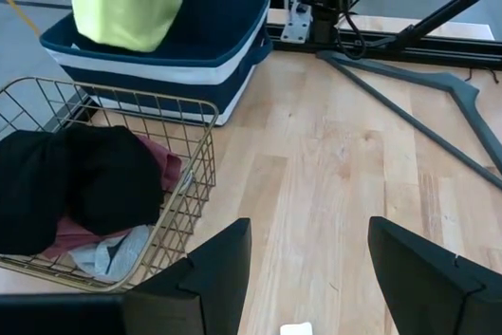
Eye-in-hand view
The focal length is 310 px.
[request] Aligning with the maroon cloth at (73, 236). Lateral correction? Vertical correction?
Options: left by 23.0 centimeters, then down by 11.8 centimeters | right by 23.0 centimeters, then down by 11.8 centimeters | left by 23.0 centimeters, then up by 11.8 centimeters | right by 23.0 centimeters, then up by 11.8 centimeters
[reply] left by 23.0 centimeters, then down by 11.8 centimeters
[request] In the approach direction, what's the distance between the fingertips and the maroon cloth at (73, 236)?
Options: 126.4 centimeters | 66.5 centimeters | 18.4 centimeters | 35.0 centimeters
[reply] 18.4 centimeters
